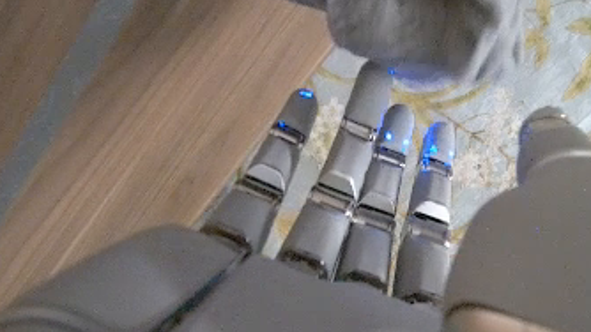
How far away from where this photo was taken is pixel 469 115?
0.40m

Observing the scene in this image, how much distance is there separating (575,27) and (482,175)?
6.51 inches

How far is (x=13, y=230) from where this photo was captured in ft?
1.06

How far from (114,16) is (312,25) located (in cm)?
18.6

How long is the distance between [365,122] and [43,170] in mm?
240

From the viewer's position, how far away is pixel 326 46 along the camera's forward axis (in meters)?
0.44

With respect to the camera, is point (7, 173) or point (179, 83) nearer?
point (7, 173)

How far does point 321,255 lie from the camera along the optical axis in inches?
4.14

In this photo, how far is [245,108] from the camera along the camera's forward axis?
415 millimetres

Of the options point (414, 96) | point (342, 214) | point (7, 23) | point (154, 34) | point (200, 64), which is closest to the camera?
point (342, 214)

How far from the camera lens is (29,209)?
0.32 m

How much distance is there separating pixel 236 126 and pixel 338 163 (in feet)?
1.03

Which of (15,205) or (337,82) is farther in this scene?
(337,82)

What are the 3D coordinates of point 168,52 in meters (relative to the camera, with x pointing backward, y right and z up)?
(-0.291, -0.077, 0.068)

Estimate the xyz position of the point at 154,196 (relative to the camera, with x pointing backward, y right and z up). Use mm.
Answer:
(-422, -127, -29)

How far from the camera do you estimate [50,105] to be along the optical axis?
0.26 m

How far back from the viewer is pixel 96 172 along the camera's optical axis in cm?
33.3

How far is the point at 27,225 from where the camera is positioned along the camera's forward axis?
1.075 ft

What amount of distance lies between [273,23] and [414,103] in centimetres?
17.2

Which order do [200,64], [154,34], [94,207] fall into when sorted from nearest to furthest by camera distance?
[154,34] → [200,64] → [94,207]

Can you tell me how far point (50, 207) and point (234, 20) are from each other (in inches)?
7.04

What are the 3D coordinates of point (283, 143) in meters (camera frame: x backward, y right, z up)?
(-0.135, -0.002, 0.007)

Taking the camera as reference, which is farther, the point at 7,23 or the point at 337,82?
the point at 337,82
